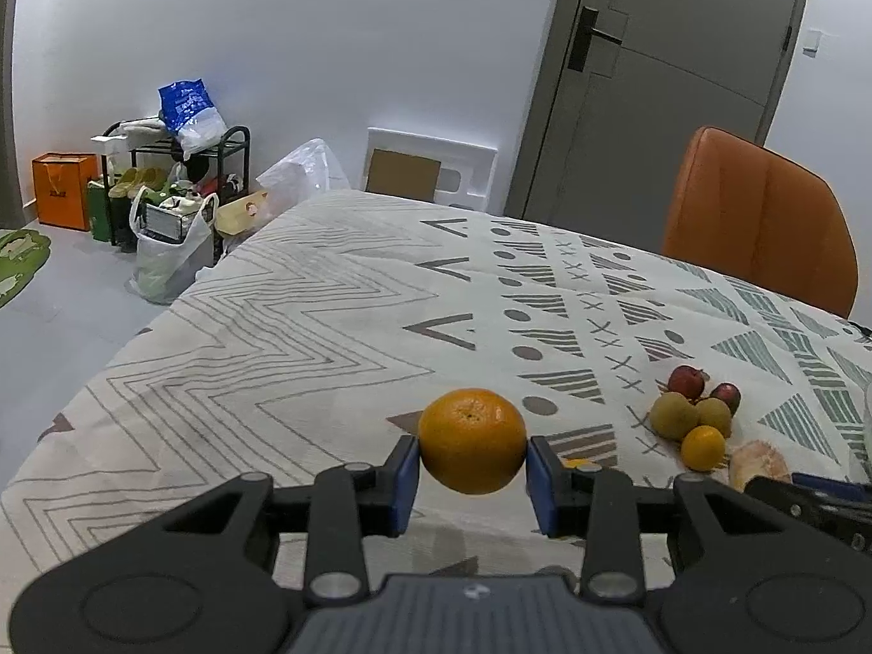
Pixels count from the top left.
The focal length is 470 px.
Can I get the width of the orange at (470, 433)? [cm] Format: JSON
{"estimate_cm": 3.3}
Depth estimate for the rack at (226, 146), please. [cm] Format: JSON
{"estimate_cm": 148.2}
